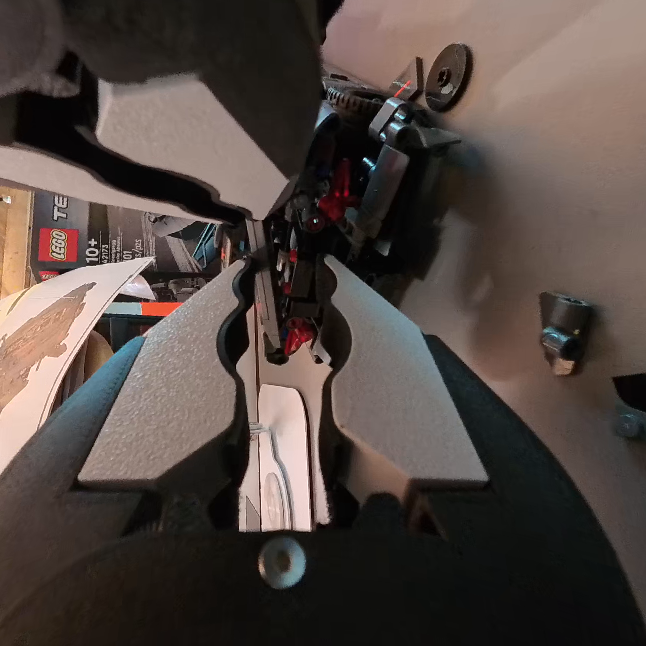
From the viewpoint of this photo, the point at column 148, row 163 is 6.7 centimetres away.
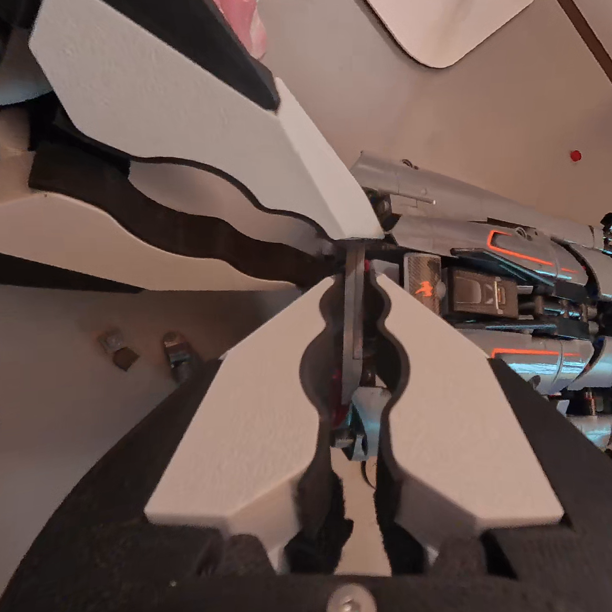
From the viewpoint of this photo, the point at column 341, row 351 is 14.2 centimetres away.
